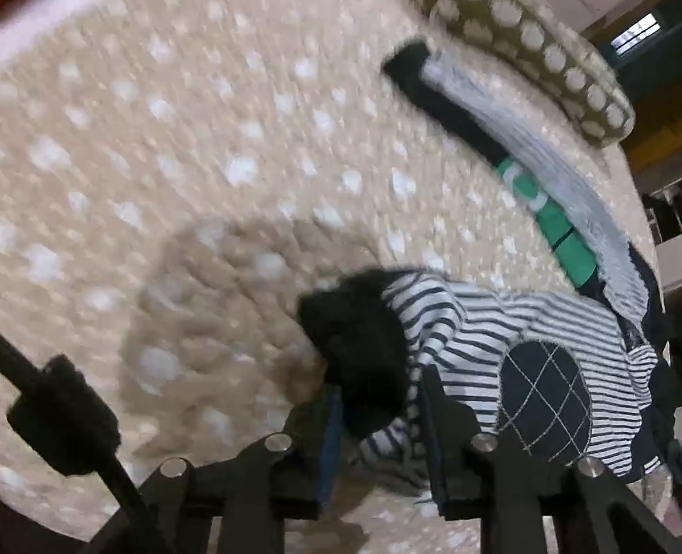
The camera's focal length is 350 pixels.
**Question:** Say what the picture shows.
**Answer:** A gripper reaches toward a black-and-white striped garment lying on a beige, white-spotted cover, with other fabric and a dotted cushion behind it.

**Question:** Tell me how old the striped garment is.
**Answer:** I can't tell the garment's age from the photo.

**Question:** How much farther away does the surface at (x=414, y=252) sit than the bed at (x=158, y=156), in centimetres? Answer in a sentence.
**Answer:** It's 5 cm farther away.

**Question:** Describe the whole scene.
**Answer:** A beige cover with white spots fills most of the view, and a striped piece of clothing with a dark oval patch lies on it near the dark gripper jaws. Further back are a strip of grey, black and green fabric and an olive cushion with pale dots. Part of a dim room shows at the upper right.

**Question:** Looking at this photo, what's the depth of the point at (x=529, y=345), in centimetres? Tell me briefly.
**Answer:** 16 cm from the camera.

